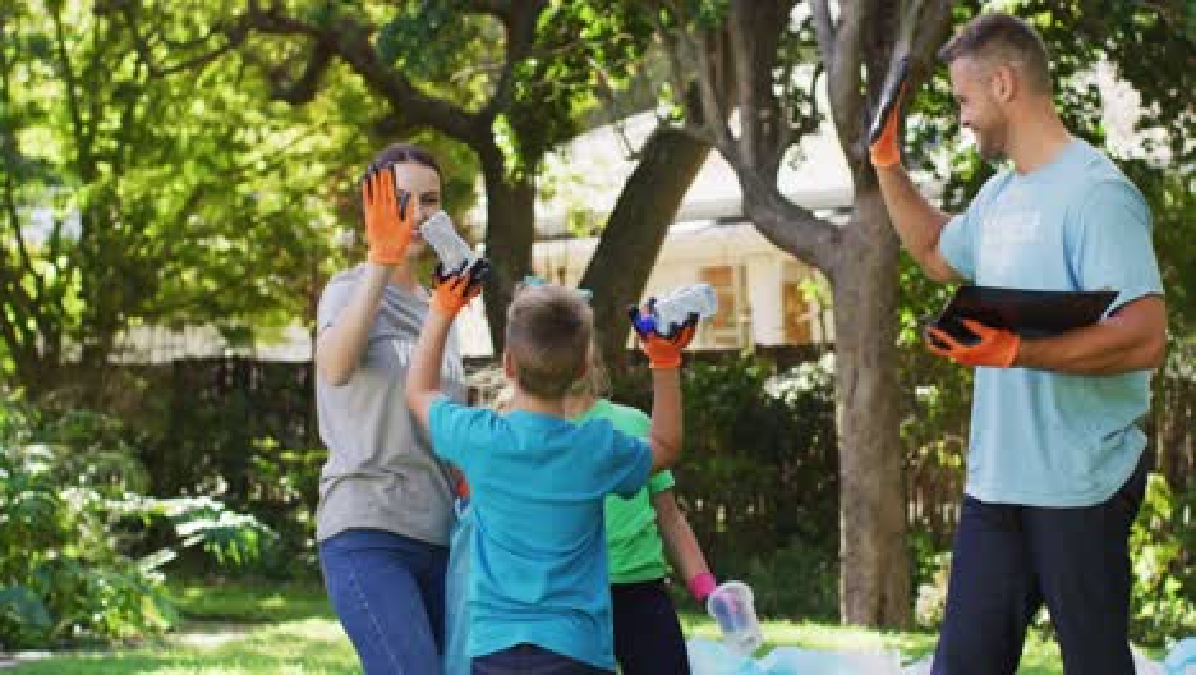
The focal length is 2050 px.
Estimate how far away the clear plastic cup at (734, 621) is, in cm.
533.8
